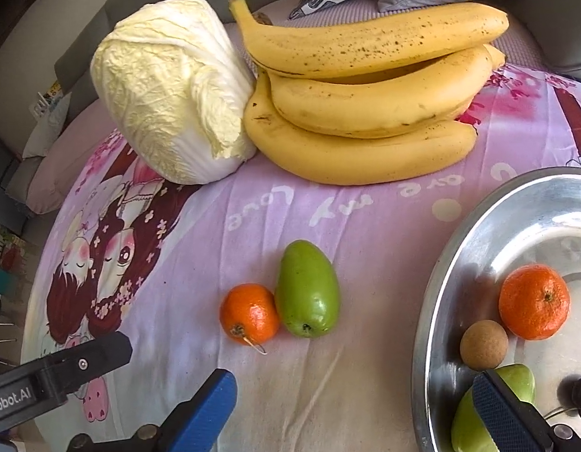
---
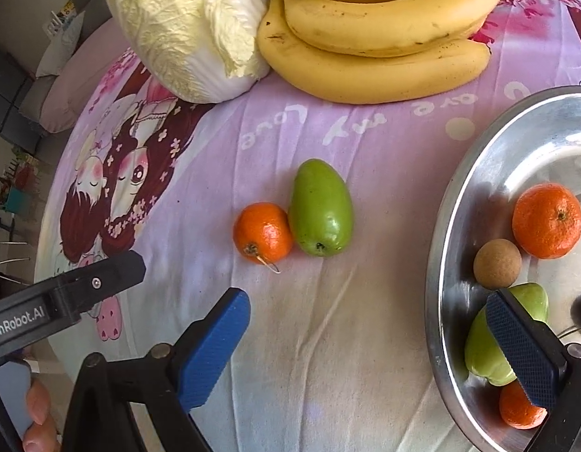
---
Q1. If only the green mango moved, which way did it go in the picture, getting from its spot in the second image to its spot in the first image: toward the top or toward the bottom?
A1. toward the bottom

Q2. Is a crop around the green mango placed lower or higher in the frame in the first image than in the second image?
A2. lower

